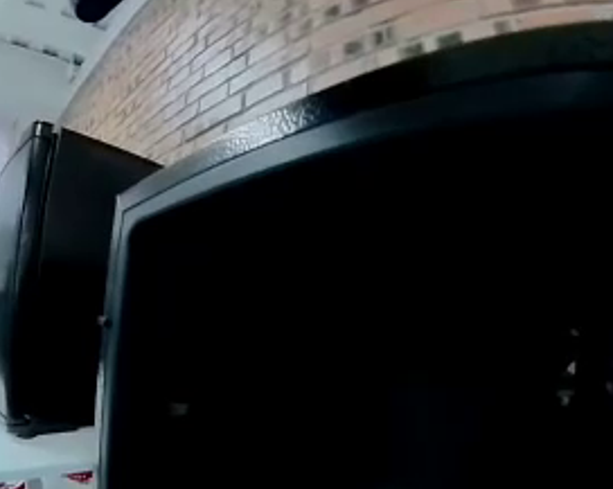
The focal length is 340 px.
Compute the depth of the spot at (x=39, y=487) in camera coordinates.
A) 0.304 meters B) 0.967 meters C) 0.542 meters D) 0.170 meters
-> A
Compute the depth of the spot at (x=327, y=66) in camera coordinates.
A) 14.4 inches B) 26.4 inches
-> B
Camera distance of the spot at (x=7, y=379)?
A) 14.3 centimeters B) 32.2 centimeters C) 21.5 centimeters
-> B
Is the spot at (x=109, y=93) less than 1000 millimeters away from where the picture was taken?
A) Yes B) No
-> B
